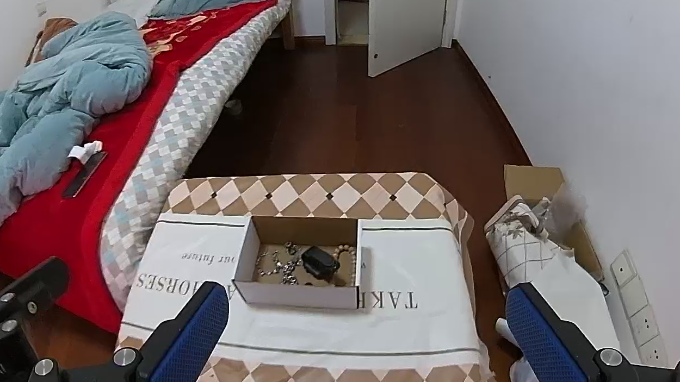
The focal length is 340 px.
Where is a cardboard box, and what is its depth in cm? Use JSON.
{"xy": [267, 235], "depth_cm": 54.8}
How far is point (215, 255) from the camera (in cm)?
54.3
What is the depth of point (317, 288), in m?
0.436
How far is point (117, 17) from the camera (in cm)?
101.6
